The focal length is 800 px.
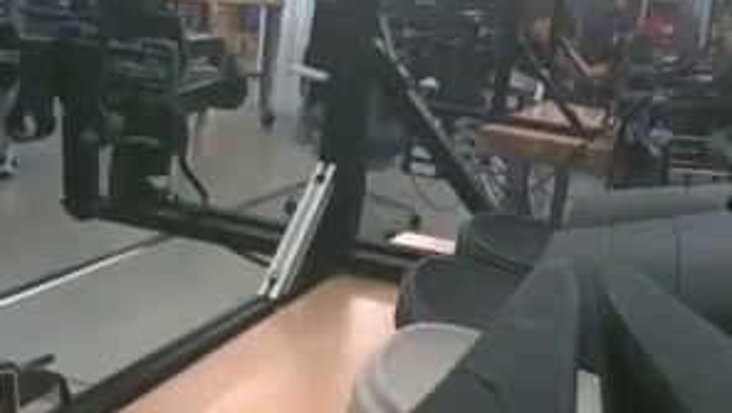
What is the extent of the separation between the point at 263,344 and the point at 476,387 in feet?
1.97

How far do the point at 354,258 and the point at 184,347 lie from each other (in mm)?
261

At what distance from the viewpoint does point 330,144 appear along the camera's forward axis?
83.0 cm

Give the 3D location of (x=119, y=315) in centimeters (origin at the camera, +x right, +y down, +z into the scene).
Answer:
(-76.2, 34.4, 274.4)

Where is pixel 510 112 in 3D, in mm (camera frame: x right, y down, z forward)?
(481, -309, 2601)

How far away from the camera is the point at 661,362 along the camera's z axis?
0.247ft

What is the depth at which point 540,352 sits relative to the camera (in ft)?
0.26

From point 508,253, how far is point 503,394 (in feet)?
0.93

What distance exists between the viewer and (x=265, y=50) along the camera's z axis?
552.2 cm

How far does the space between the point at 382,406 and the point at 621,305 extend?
0.10m

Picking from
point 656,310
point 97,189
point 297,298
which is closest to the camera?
point 656,310

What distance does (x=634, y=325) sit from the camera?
8.5cm

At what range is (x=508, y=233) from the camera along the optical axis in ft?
1.24

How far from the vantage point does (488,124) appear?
238.9 cm

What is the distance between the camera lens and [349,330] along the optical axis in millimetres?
704

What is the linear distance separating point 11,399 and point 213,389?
144mm

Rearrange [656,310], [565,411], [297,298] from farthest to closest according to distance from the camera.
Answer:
[297,298], [656,310], [565,411]

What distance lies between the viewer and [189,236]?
903 mm

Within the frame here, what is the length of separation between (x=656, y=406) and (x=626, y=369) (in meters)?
0.01

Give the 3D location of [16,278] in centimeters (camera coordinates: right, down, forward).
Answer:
(-113.7, 23.5, 291.7)

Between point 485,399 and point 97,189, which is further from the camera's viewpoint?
point 97,189

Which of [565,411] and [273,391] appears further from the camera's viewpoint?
[273,391]

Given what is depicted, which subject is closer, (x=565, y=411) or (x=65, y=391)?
(x=565, y=411)
